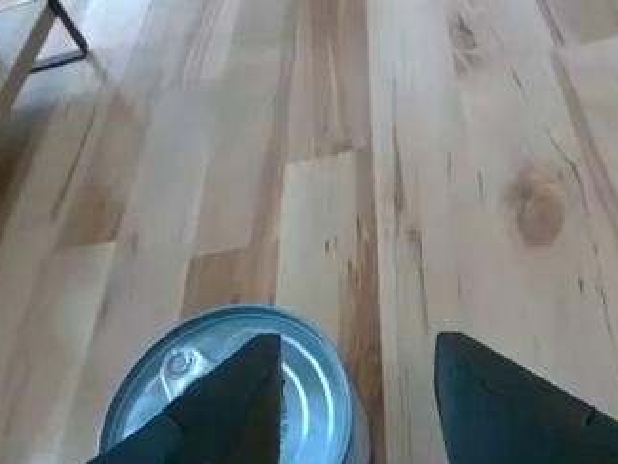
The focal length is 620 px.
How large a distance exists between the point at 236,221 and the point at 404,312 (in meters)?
0.098

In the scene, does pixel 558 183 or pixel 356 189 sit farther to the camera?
pixel 356 189

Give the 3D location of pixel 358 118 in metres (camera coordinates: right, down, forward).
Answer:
(0.025, -0.056, 0.312)

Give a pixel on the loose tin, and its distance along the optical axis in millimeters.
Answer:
[310, 426], 181 millimeters

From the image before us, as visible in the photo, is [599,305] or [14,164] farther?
[14,164]

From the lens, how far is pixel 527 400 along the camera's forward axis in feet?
0.252

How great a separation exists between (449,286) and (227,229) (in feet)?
0.360

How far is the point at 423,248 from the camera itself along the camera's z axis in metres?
0.250

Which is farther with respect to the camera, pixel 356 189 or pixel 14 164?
pixel 14 164

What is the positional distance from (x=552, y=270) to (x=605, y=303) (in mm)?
22

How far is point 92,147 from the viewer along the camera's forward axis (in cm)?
36.7

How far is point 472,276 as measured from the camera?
234 millimetres

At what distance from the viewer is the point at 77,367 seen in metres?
0.264

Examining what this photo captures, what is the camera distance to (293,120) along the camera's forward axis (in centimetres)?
32.6

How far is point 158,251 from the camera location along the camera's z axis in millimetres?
295

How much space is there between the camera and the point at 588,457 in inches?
2.44

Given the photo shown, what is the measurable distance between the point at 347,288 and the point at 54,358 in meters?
0.135

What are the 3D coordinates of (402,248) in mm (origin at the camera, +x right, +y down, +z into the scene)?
(38, 7, 253)
